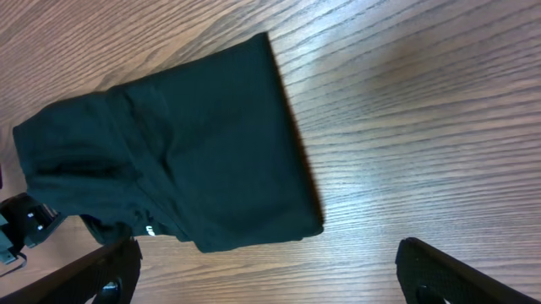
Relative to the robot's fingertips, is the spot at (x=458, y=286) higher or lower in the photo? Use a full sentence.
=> The spot at (x=458, y=286) is lower in the photo.
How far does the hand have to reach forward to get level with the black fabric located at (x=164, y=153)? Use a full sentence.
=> The along-axis distance from the fingertips to the black fabric located at (x=164, y=153) works out to 20.9 cm.
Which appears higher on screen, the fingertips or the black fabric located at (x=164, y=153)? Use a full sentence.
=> In the photo, the black fabric located at (x=164, y=153) appears higher than the fingertips.
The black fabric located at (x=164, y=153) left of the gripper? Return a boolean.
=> True
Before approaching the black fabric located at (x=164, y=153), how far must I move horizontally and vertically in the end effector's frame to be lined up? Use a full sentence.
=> In gripper coordinates, pointing the fingers straight at the black fabric located at (x=164, y=153) calls for a shift of 11.9 cm to the left and 6.0 cm down.
